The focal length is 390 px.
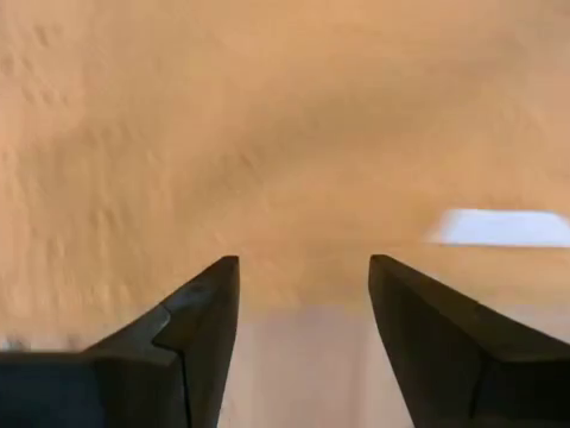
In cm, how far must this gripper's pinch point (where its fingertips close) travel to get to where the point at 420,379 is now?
4.0

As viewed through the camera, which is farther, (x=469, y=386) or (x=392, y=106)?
(x=392, y=106)

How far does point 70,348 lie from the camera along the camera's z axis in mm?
161

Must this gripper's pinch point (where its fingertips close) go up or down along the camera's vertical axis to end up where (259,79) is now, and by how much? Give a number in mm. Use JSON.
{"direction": "up", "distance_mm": 66}

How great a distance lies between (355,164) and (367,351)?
0.286ft

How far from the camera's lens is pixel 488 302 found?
17.8 cm

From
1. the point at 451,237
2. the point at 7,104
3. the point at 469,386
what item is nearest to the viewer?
the point at 469,386

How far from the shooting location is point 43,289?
151 mm

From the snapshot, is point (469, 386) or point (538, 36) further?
point (538, 36)

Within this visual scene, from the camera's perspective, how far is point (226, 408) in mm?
179

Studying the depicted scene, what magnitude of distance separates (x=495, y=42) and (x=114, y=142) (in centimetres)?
14.4

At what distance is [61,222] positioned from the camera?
0.144m

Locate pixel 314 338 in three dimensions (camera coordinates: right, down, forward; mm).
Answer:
(13, 55, 172)

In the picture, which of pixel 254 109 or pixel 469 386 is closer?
pixel 469 386

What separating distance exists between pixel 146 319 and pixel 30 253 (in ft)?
0.359

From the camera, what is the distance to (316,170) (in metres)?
0.150

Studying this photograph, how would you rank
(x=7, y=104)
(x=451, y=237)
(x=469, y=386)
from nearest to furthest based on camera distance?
(x=469, y=386), (x=7, y=104), (x=451, y=237)

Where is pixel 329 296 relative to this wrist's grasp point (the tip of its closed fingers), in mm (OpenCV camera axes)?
(14, 17, 57)

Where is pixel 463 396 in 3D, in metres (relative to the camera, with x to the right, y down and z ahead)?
(0.031, 0.031, 0.067)

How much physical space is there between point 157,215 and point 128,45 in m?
0.061

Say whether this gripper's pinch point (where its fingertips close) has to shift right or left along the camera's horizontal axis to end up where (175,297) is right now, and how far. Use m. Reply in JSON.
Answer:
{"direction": "left", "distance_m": 0.028}

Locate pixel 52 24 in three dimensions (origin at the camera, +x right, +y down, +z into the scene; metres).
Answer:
(-0.078, -0.063, 0.124)

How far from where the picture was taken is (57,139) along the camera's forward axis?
0.443ft

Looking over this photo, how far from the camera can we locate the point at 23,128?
0.132 m

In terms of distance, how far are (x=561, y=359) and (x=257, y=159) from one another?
0.112 metres

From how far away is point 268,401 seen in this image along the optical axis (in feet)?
0.591

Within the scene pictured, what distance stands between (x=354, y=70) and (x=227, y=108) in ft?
0.157
